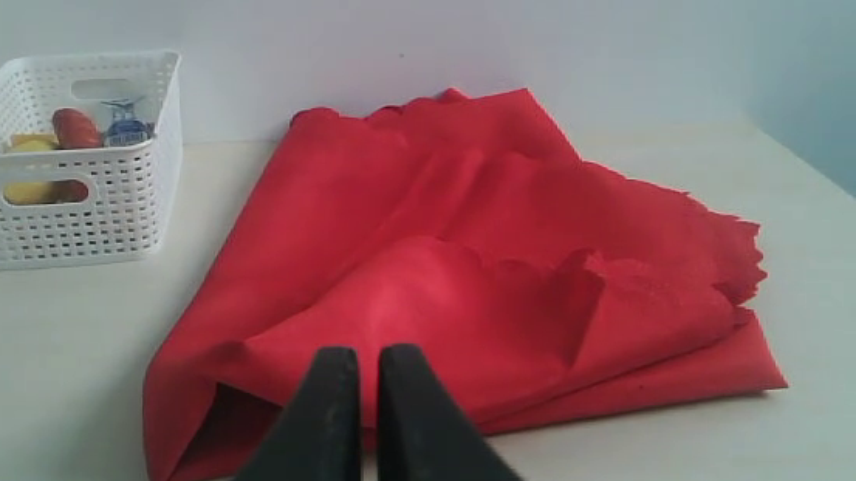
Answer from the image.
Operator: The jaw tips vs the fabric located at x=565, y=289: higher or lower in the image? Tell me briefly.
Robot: In the image, the jaw tips appear lower than the fabric located at x=565, y=289.
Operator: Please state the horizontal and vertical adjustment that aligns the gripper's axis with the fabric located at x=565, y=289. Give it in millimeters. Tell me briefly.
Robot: Shift 107 mm right and 110 mm down.
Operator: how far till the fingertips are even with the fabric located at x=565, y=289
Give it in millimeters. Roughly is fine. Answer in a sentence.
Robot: Along the tool axis, the fabric located at x=565, y=289 sits beyond the tool tip by 246 mm.
